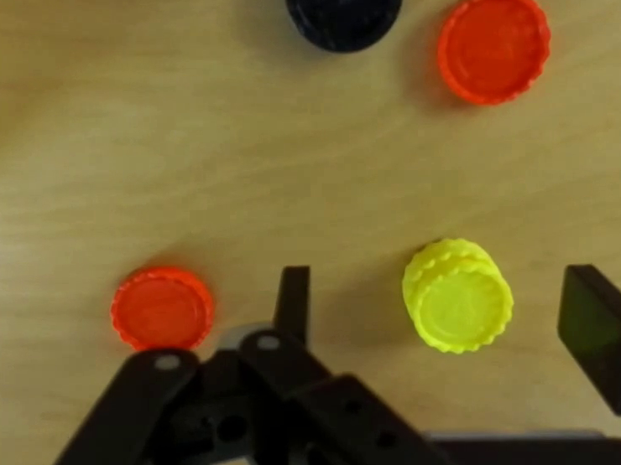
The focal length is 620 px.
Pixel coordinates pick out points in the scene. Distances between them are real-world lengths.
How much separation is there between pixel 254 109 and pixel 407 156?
4.9 centimetres

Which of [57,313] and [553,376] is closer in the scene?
[57,313]

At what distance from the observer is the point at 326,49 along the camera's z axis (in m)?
0.167

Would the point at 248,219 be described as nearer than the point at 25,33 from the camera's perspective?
No

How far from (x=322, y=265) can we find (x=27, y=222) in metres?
0.093

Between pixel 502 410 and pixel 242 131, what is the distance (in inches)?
5.75

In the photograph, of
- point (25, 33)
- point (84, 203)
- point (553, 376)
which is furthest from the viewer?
point (553, 376)

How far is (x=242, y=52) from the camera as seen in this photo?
174 millimetres

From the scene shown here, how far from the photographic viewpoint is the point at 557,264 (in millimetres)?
210

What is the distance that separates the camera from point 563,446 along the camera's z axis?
0.308ft

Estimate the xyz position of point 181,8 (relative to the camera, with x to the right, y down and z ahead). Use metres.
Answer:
(-0.035, -0.061, 0.168)

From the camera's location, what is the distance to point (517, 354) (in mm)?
225

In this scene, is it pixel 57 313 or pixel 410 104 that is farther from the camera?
pixel 57 313

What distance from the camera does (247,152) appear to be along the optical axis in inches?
7.32

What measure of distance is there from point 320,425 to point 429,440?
0.018m

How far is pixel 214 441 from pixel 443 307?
3.94 inches

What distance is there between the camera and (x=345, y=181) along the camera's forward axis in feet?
0.630

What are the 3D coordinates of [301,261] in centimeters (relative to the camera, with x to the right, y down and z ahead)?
(-0.3, 1.0, 20.3)

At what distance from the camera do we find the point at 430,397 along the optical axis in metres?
0.231

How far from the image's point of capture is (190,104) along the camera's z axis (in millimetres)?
179

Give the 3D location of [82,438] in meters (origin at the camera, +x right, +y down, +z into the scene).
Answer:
(-0.035, 0.031, 0.095)

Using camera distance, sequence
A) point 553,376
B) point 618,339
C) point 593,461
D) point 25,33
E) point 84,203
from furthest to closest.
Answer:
point 553,376, point 84,203, point 25,33, point 618,339, point 593,461

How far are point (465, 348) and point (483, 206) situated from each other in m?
0.047
